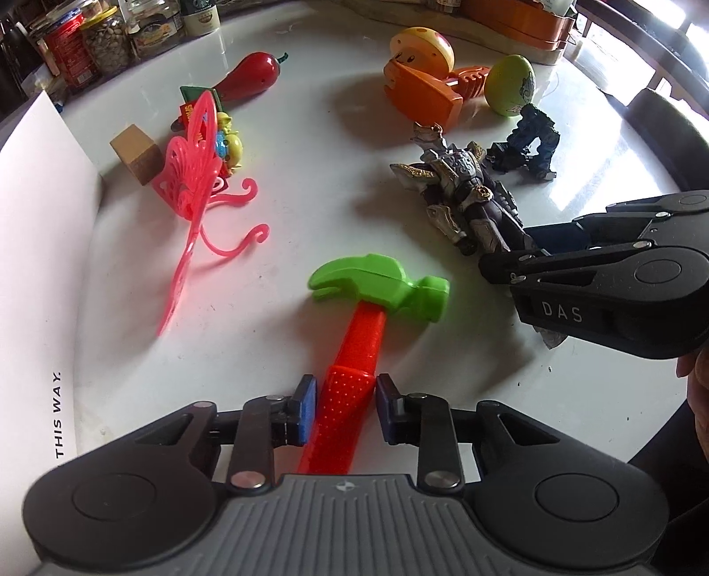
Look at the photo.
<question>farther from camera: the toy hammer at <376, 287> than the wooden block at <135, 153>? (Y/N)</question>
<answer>N.</answer>
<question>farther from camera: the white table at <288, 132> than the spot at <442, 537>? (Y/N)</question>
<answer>Y.</answer>
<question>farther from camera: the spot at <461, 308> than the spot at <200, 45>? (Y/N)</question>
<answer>N.</answer>
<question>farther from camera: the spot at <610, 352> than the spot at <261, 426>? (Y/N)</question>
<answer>Y.</answer>
